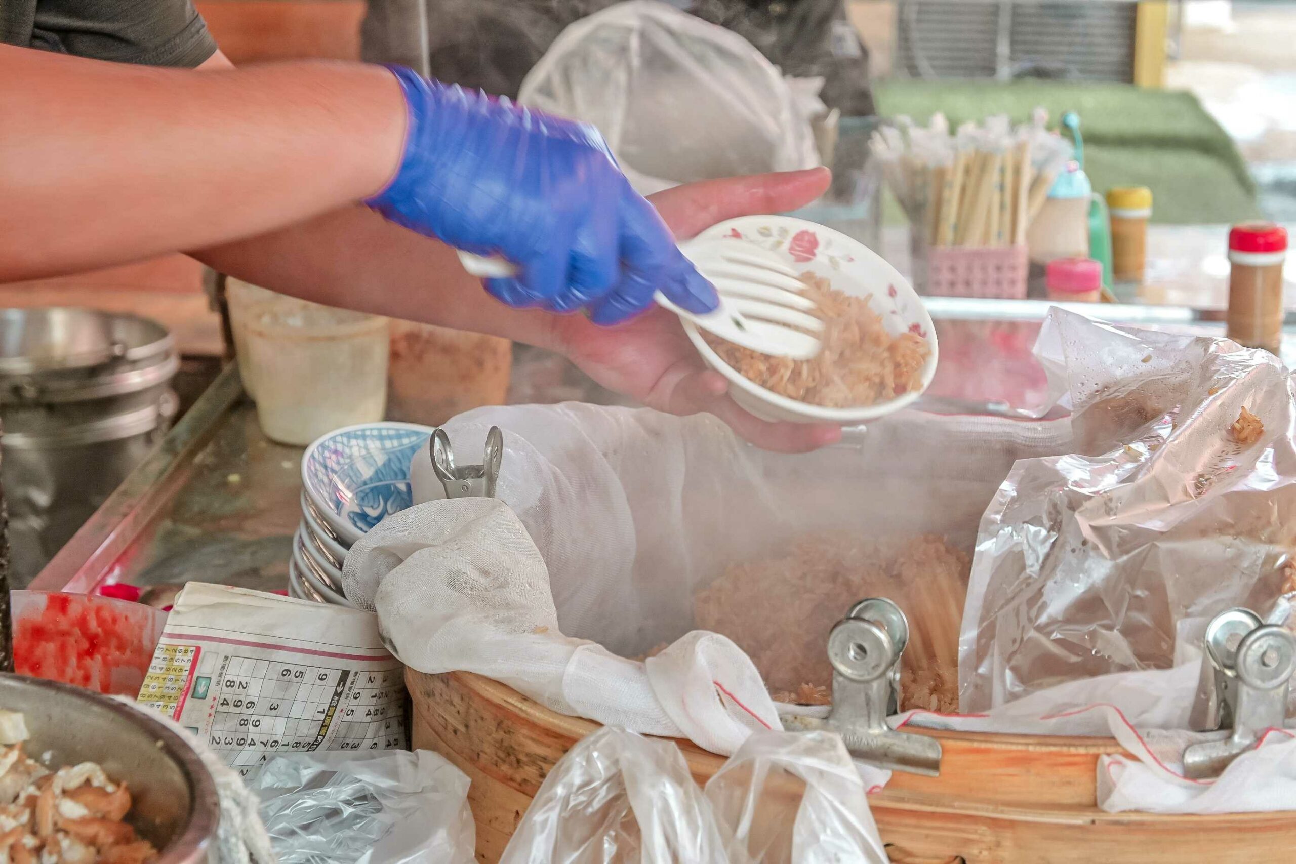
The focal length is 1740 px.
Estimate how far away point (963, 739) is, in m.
0.728
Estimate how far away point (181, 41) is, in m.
1.027
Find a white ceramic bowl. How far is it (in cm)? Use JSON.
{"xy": [845, 279], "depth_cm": 99.8}
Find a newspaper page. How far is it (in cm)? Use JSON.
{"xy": [274, 675], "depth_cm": 84.7}
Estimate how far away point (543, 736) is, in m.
0.783
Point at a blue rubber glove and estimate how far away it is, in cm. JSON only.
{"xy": [534, 205], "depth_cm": 81.8}
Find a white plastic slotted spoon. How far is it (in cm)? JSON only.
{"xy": [739, 290], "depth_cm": 94.9}
